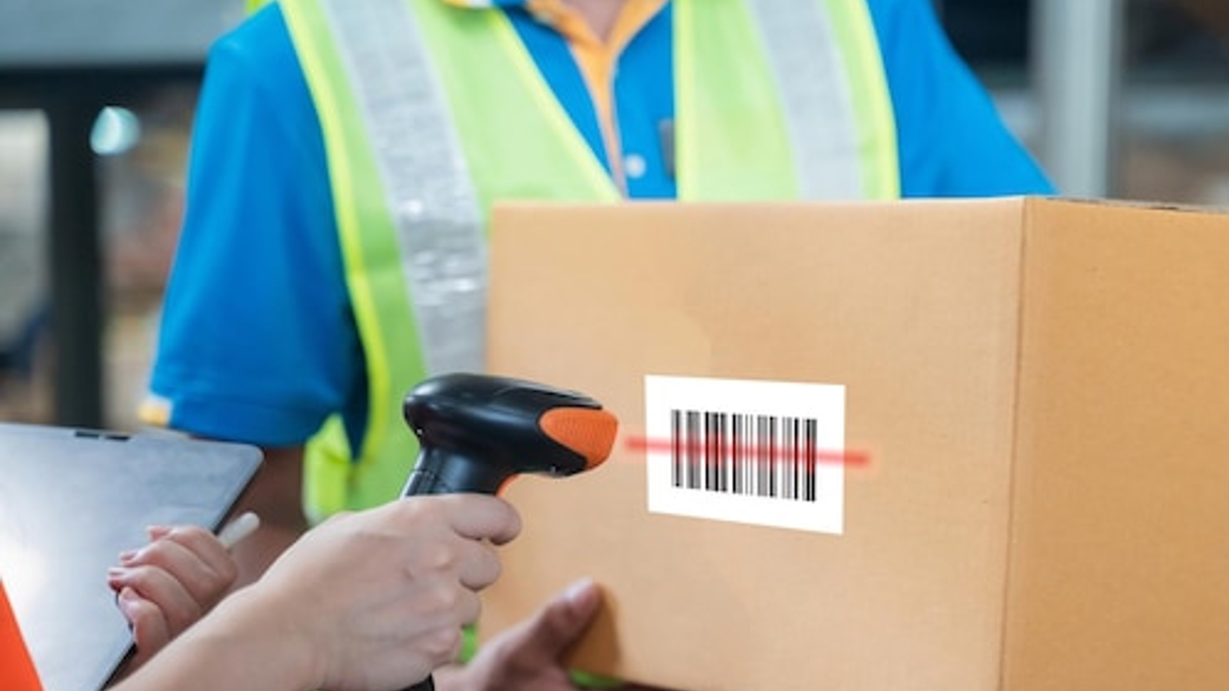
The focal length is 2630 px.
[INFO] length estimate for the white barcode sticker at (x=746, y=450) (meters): 0.10
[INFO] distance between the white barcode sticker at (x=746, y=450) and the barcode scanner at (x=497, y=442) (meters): 0.13
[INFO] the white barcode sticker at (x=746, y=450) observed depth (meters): 1.31
